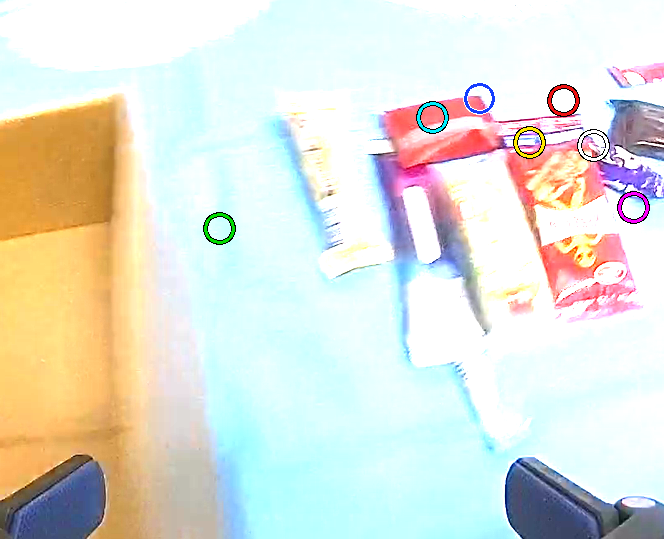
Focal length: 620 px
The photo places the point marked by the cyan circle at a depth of 41.0 centimeters.
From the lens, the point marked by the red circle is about 43.2 centimeters away.
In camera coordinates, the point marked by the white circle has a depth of 38.7 centimeters.
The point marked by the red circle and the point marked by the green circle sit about 27.1 centimeters from each other.
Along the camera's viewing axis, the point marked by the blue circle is 42.1 centimeters out.
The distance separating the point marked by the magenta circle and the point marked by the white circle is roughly 5.1 centimeters.
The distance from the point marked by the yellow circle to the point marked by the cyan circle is 6.9 centimeters.
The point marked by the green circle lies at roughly 38.4 centimeters from the camera.
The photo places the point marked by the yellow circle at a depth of 38.8 centimeters.
